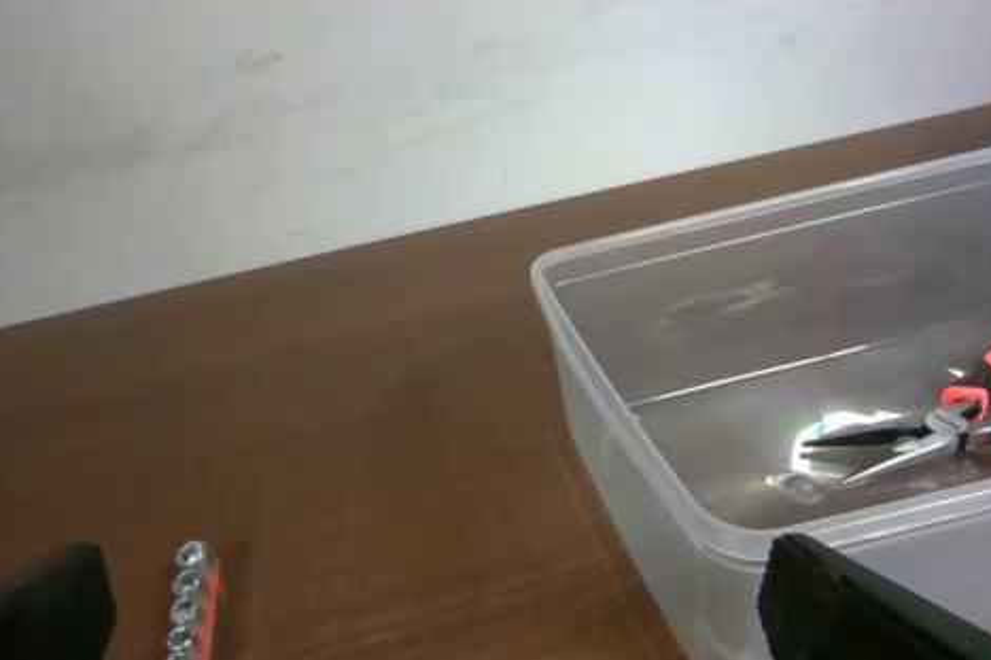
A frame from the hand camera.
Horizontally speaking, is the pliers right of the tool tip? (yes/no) Yes.
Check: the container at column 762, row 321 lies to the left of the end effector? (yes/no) No.
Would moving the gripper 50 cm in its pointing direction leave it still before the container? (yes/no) No.
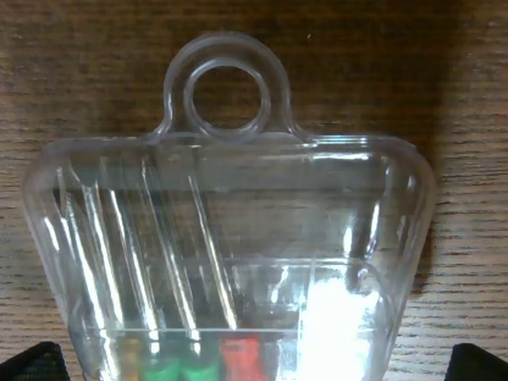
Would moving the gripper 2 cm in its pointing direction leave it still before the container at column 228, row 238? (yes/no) No.
